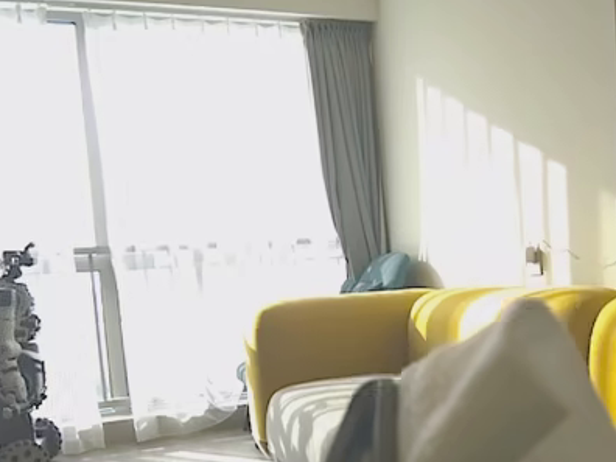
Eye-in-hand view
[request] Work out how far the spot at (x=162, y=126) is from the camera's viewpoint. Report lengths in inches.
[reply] 168 inches.
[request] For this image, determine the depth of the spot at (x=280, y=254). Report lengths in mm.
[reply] 4309 millimeters.
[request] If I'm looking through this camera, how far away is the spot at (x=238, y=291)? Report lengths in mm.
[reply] 4219 millimeters.
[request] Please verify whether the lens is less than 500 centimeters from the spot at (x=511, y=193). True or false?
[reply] True.
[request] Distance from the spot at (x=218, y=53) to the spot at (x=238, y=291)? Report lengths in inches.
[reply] 52 inches.
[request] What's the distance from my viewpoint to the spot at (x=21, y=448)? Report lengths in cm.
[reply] 323 centimeters.
